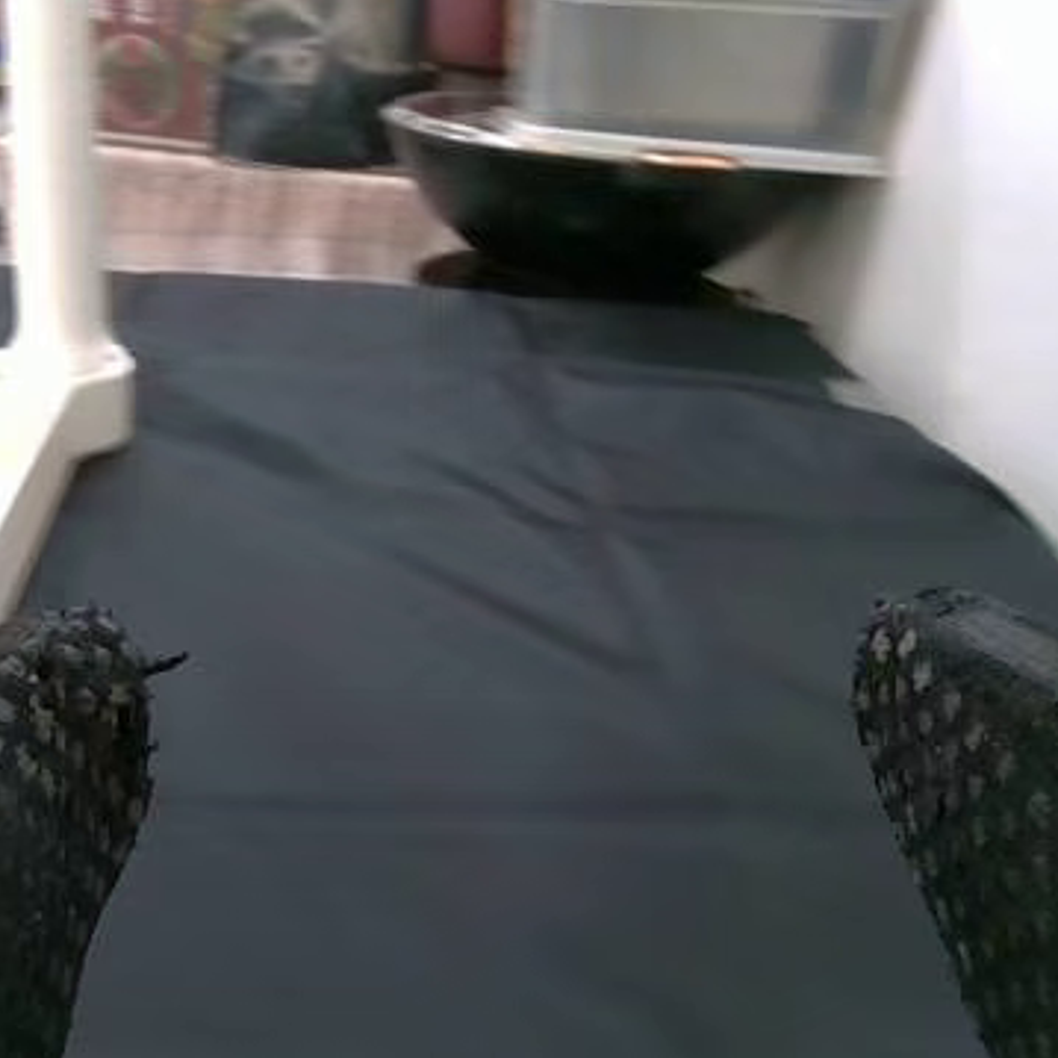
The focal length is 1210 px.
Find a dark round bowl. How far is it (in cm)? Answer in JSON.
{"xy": [593, 222], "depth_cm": 86.9}
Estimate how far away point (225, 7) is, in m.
1.13
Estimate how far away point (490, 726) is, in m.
0.37
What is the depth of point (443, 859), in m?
0.31
